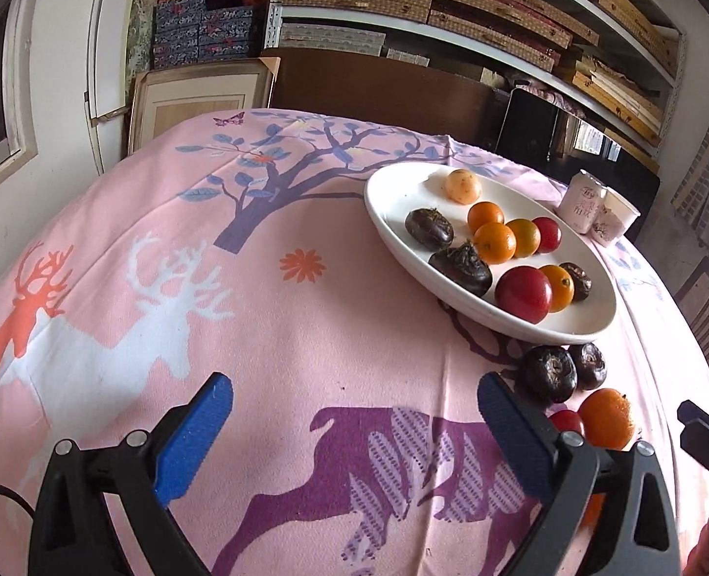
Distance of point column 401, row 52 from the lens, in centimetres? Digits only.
87.2
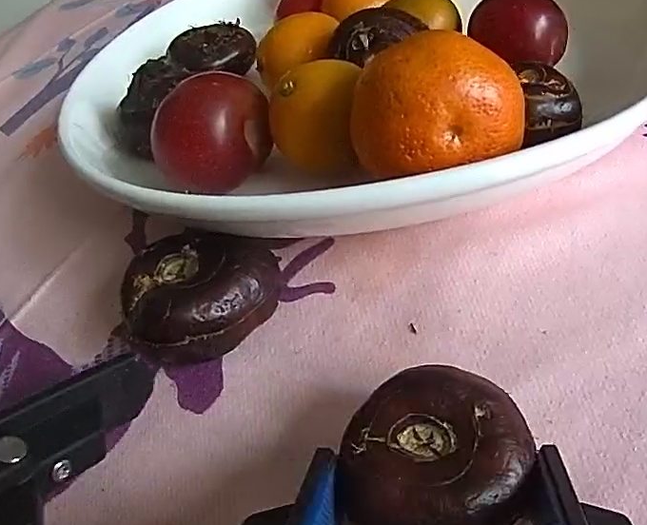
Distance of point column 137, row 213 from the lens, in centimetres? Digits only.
21.9
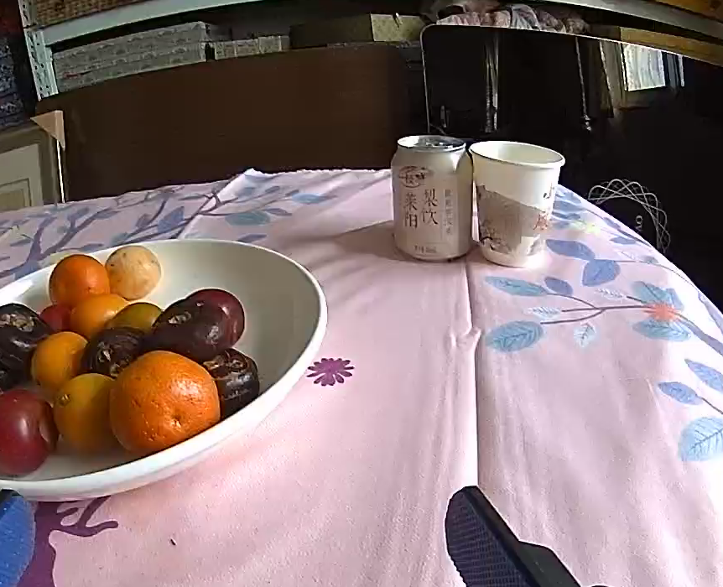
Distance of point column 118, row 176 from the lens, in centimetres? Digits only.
112.8
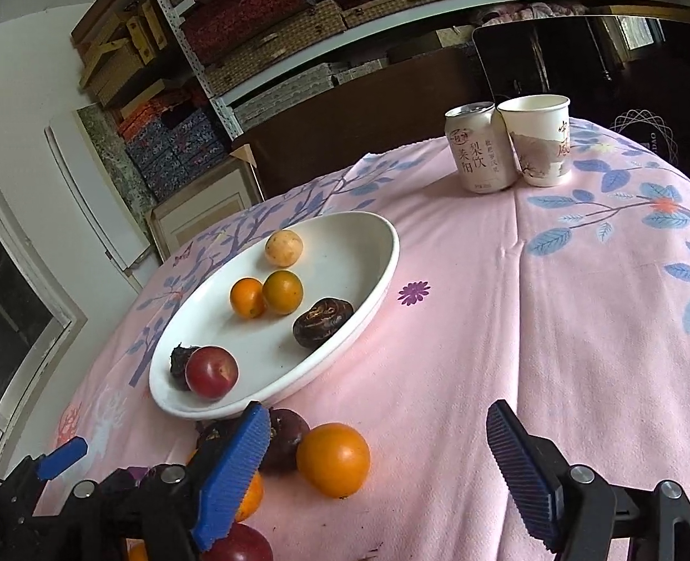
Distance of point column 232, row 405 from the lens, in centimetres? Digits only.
18.5
